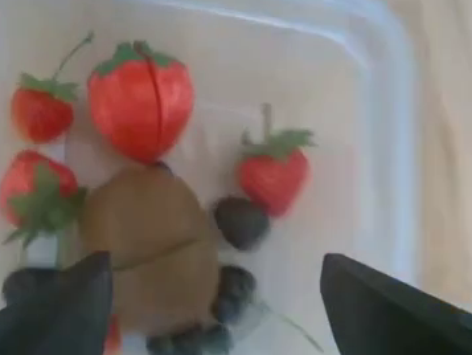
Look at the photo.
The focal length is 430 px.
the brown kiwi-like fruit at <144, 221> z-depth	0.168 meters
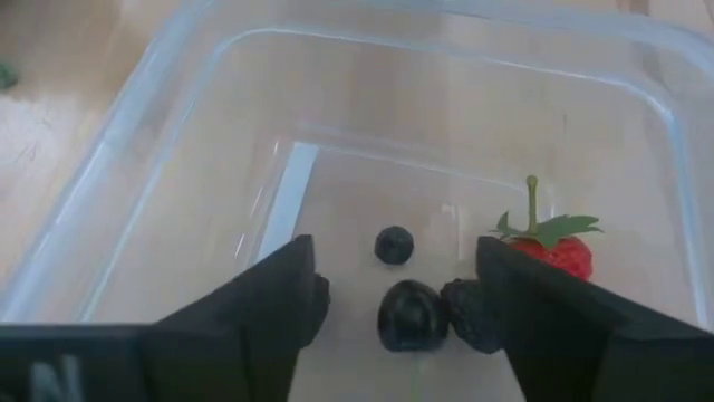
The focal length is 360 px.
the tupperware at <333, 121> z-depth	0.174 meters
